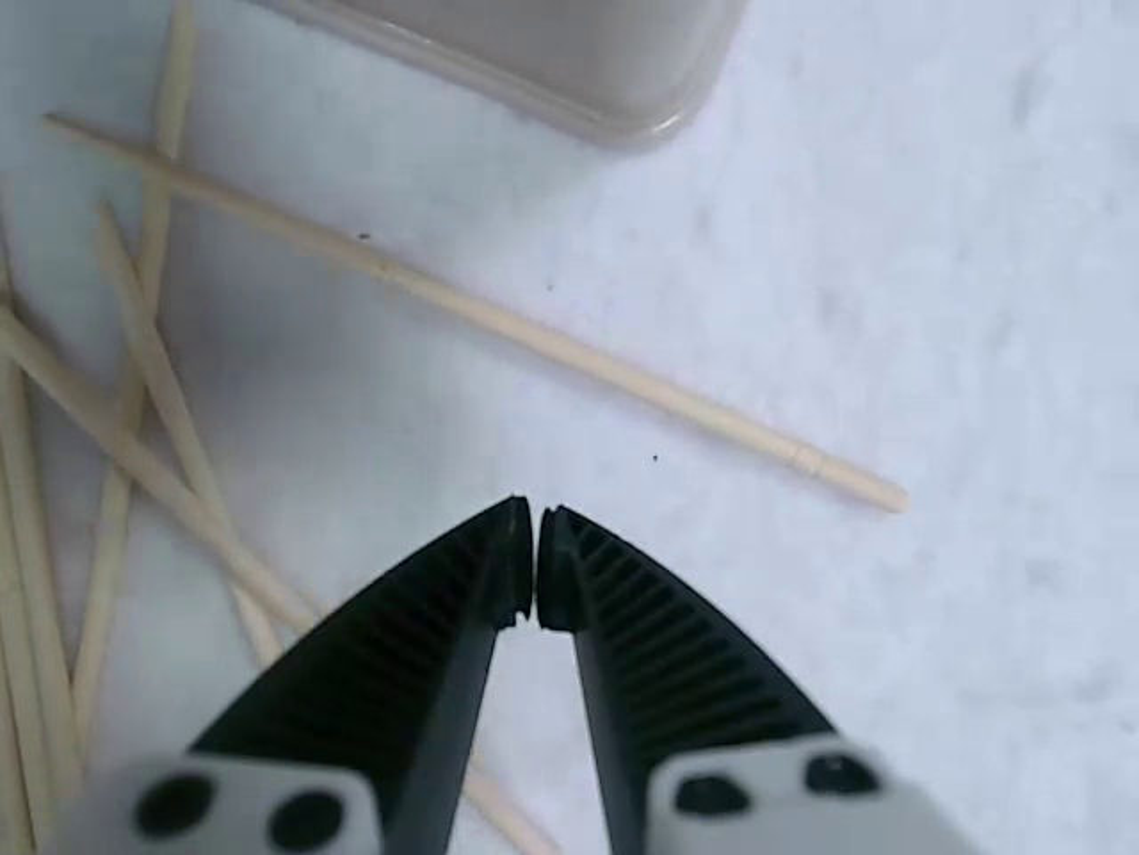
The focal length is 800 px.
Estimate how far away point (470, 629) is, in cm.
10.3
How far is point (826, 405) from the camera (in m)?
0.168
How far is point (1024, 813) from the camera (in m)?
0.171
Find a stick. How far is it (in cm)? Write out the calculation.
Position in the image: (718, 419)
Opposite edges: (45, 118), (906, 503)
Span in pixels = sqrt((906 - 45)^2 + (503 - 118)^2) = 943 px
True span: about 20.1 cm
Distance = focal length * true span / span in pixels = 800 * 20.1 / 943 = 17.1 cm
